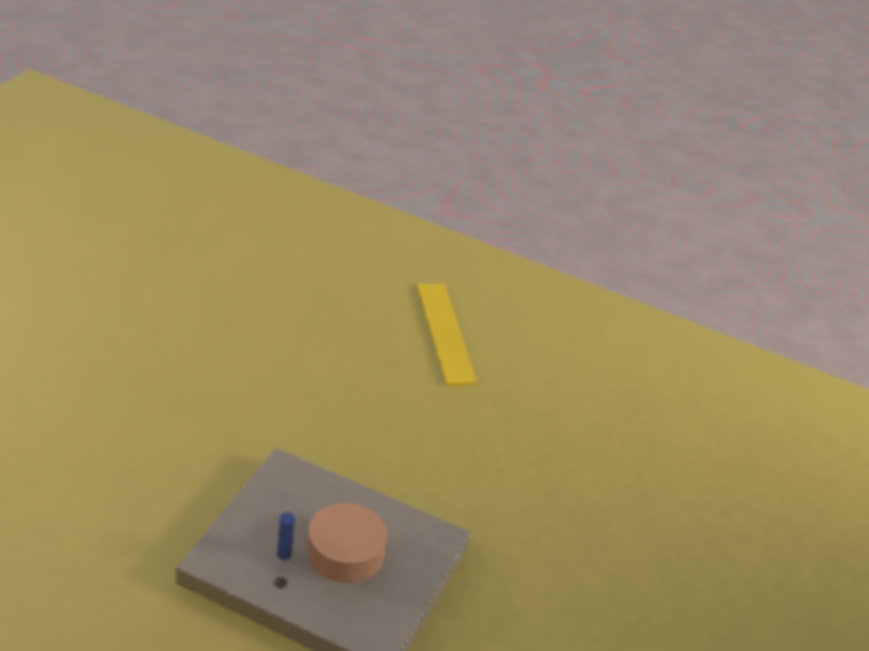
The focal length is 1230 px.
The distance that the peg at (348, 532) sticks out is 19 mm.
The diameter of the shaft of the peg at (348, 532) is 49 mm.
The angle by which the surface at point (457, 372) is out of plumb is 89 degrees.
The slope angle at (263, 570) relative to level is 1 degree.
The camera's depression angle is 38 degrees.
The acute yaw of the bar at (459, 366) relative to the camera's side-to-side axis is 79 degrees.
